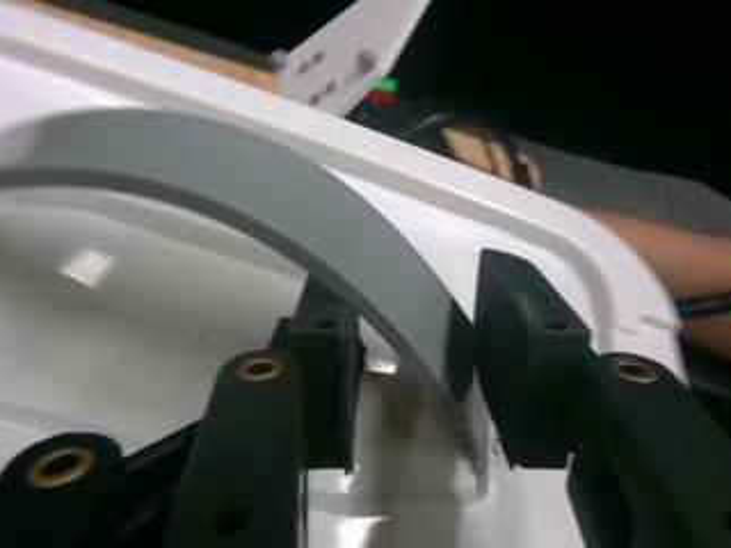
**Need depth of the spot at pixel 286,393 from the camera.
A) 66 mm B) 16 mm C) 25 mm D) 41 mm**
A

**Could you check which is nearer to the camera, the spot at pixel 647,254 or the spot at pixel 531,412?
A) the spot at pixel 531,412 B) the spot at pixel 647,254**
A

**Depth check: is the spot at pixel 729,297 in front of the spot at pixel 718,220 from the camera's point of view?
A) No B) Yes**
B

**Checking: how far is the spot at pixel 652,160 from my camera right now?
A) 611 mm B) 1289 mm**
B

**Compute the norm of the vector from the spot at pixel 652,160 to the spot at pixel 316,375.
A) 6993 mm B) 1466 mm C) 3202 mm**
B

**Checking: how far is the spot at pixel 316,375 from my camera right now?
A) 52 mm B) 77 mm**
B

